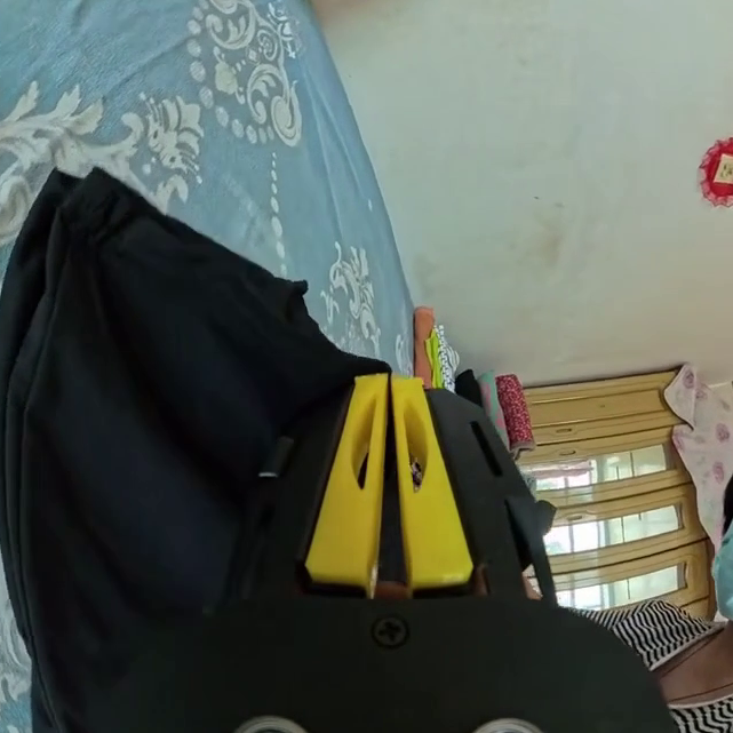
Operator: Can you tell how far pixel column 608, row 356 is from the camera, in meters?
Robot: approximately 1.506 m
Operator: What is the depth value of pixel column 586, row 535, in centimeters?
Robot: approximately 142.6 cm
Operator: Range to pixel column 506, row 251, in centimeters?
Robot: approximately 94.9 cm
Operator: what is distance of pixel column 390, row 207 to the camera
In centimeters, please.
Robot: approximately 82.9 cm
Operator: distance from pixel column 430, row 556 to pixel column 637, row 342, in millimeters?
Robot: approximately 1947 mm
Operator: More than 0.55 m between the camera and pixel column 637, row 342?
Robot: yep
